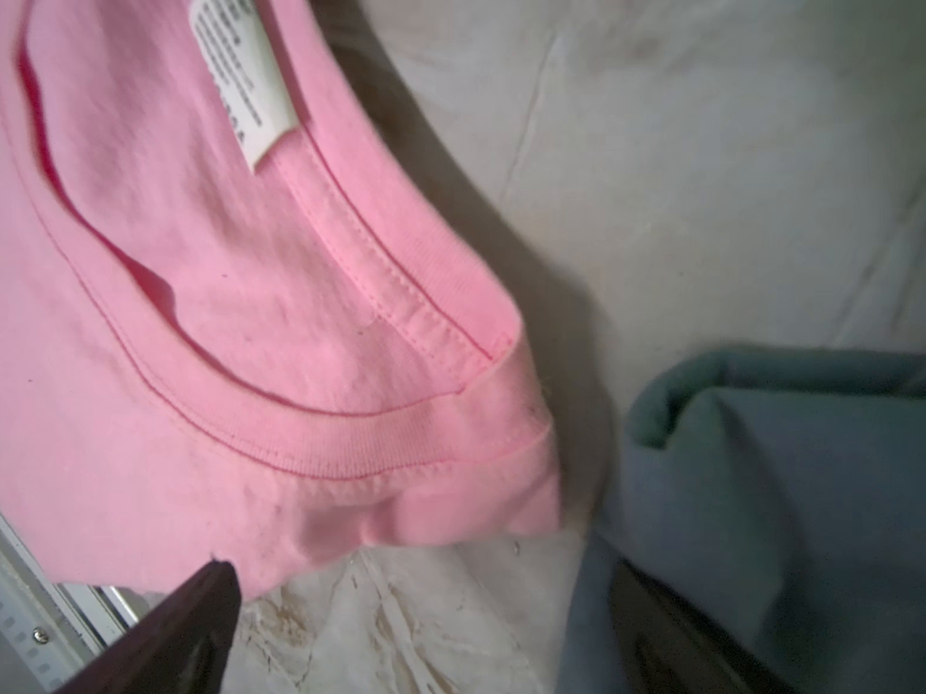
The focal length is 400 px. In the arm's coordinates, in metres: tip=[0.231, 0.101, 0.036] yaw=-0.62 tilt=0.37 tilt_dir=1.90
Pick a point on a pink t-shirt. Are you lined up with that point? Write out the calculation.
Pink t-shirt: at (211, 359)
Where the gripper would land: (441, 548)
Offset right in the picture ≈ -0.061 m
Offset up in the picture ≈ 0.045 m
Picture right, in the arm's axes = (cos(yaw), sin(yaw)) = (cos(-0.62), sin(-0.62)) = (0.814, -0.581)
Picture up, in the arm's axes = (-sin(yaw), cos(yaw)) = (0.581, 0.814)
Move = offset right × picture right + offset up × picture up = -0.061 × (0.814, -0.581) + 0.045 × (0.581, 0.814) = (-0.024, 0.072) m
New position = tip + move = (0.231, 0.101) + (-0.024, 0.072) = (0.207, 0.173) m
Length of the move = √((-0.024)² + 0.072²) = 0.076 m
Lined up (within 0.02 m)? 0.076 ≥ 0.02, so no
